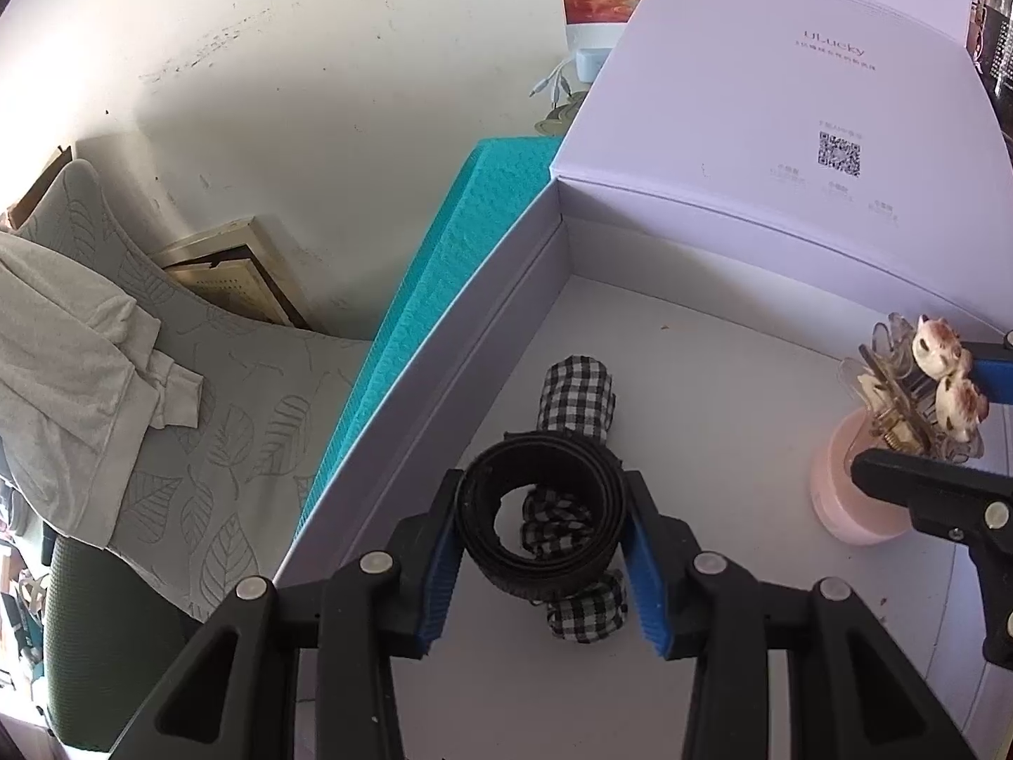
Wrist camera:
Is the breadth of the coiled black belt smaller than 3 inches?
a: Yes
b: No
Answer: a
Please report the distance between the lens and the white box.
a: 6.3 inches
b: 3.8 inches
c: 10.4 inches
d: 2.3 inches
Answer: a
ok so the black-and-white checked scrunchie and the coiled black belt, which one is further away from the camera in this shot
a: the coiled black belt
b: the black-and-white checked scrunchie
Answer: b
